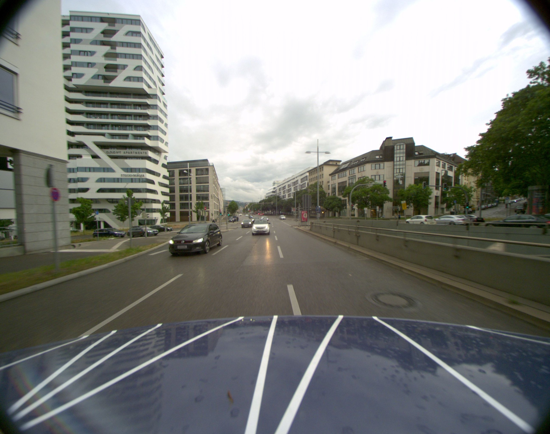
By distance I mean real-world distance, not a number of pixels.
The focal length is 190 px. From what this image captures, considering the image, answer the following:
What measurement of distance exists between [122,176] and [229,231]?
53.3 meters

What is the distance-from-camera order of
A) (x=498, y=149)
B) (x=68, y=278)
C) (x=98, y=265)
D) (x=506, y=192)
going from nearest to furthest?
(x=68, y=278) < (x=98, y=265) < (x=498, y=149) < (x=506, y=192)

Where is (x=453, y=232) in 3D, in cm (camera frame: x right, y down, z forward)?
(1246, 95, 1359)

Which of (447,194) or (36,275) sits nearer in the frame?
(36,275)

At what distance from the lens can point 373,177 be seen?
62.1 metres

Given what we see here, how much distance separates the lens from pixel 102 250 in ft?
38.4

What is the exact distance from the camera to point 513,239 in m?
10.3

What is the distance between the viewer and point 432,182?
5625 cm

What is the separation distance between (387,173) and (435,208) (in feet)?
55.4

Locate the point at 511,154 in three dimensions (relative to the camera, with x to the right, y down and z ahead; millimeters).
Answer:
(25031, -6926, 20578)

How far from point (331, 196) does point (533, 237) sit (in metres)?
67.5

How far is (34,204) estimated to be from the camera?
9705mm

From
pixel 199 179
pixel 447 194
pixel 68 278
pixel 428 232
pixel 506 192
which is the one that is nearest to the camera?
pixel 68 278

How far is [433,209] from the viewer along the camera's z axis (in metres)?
56.5

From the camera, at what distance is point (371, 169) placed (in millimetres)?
61735

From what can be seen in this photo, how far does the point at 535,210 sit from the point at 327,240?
29.0 meters

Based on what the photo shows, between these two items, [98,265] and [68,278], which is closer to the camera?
[68,278]

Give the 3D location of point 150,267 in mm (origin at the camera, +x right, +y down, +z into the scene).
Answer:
(-4588, 1767, 7047)

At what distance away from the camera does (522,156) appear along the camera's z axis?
66.4 feet

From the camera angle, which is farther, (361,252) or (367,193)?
(367,193)

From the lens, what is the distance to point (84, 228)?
4210cm

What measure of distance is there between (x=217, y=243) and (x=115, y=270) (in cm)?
465

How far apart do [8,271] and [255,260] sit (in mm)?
8815
